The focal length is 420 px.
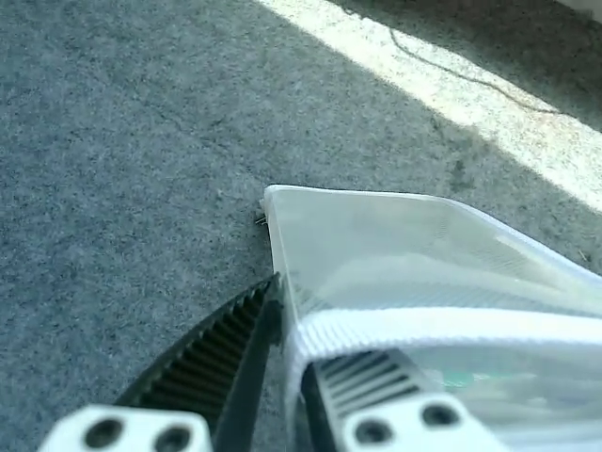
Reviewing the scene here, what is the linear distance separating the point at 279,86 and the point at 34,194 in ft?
0.624

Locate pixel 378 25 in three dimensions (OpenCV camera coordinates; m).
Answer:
(0.065, -0.167, 0.360)

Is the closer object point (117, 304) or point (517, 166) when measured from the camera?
point (117, 304)

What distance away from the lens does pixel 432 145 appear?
319 millimetres

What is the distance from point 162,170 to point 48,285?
0.102 m

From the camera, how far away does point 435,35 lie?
35.9 centimetres

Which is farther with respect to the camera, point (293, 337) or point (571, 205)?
point (571, 205)

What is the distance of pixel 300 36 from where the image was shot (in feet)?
1.151

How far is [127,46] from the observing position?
0.337 m

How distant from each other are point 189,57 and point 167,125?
0.064m

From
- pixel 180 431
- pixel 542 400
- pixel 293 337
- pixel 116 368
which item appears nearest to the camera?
pixel 180 431

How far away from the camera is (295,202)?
0.258m

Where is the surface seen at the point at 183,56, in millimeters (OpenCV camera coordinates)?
(-92, -132, 336)

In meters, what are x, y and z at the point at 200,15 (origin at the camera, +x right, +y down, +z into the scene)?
(-0.083, -0.172, 0.353)

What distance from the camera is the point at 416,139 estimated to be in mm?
320

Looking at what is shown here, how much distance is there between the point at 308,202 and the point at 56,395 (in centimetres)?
18.3

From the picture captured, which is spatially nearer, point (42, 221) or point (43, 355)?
point (43, 355)

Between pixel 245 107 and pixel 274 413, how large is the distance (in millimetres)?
213

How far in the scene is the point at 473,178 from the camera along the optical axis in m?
0.311

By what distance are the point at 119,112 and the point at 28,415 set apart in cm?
20.6

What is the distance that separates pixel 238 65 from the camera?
33.6cm

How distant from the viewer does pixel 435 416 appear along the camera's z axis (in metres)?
0.075

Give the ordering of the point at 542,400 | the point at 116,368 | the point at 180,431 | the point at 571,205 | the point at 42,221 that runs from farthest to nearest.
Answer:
the point at 571,205
the point at 42,221
the point at 116,368
the point at 542,400
the point at 180,431
